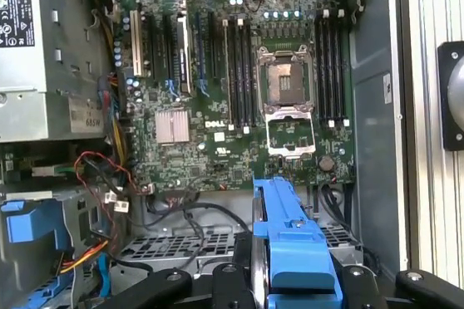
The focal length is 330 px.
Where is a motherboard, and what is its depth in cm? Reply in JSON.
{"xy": [234, 66], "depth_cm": 45.2}
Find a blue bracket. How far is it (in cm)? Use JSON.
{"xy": [306, 293], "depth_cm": 9.8}
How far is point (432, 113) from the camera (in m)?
0.491
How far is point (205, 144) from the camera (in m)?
0.458
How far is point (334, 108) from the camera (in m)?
0.458
